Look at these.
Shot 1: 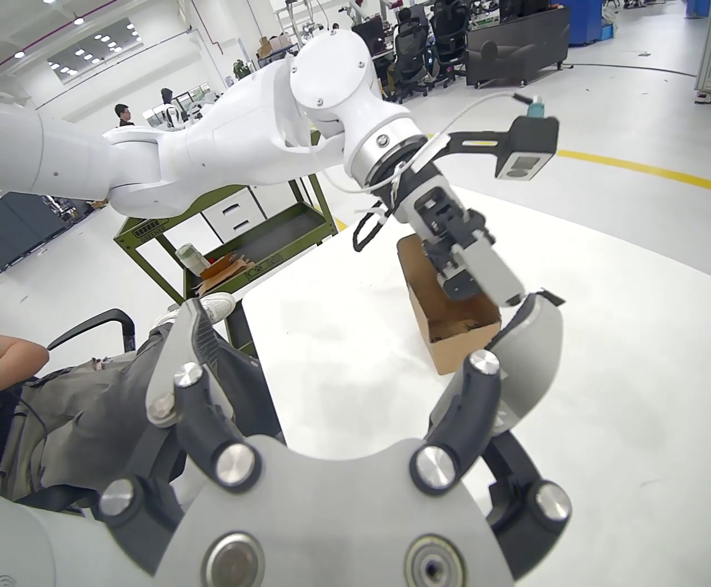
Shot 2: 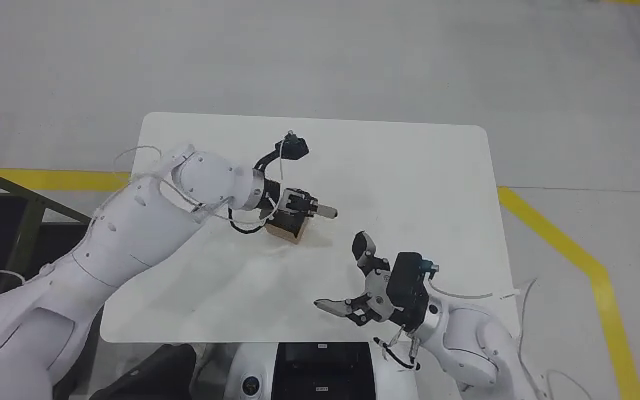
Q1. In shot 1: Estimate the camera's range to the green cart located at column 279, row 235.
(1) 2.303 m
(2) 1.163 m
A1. 2

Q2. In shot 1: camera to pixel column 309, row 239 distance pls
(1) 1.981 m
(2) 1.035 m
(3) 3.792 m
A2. 2

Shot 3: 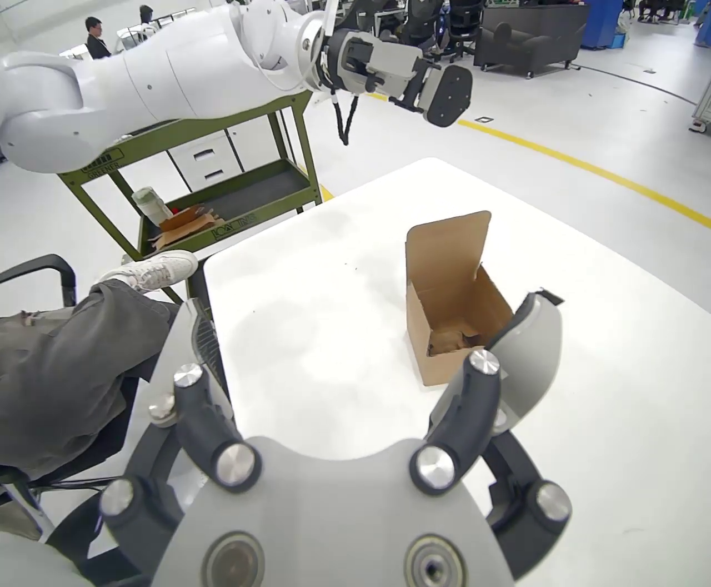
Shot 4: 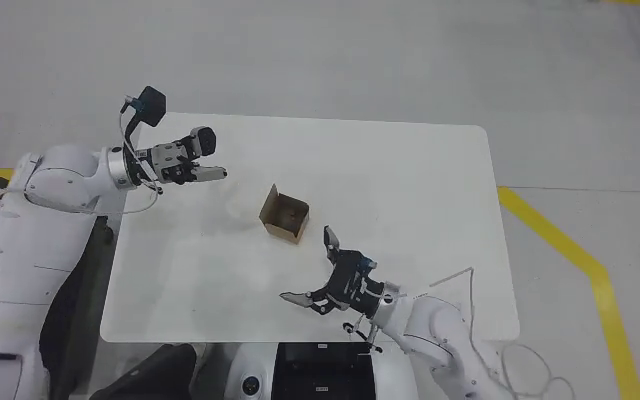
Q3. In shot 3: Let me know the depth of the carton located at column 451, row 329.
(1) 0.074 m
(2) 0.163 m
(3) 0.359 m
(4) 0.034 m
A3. 3

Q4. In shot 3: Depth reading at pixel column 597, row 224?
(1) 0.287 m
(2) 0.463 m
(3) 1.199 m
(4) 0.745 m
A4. 3

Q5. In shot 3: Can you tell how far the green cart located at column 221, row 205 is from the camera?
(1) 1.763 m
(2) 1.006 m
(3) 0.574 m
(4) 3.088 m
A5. 2

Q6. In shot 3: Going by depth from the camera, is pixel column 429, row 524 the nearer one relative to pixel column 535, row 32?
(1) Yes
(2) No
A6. 1

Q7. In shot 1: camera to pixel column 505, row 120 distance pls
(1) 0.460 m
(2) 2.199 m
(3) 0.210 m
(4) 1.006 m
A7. 2

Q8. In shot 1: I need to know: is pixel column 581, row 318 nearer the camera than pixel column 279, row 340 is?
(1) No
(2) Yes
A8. 2

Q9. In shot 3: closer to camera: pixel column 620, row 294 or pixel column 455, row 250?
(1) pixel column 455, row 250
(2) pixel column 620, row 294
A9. 1

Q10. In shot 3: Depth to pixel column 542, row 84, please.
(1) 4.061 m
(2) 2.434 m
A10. 2

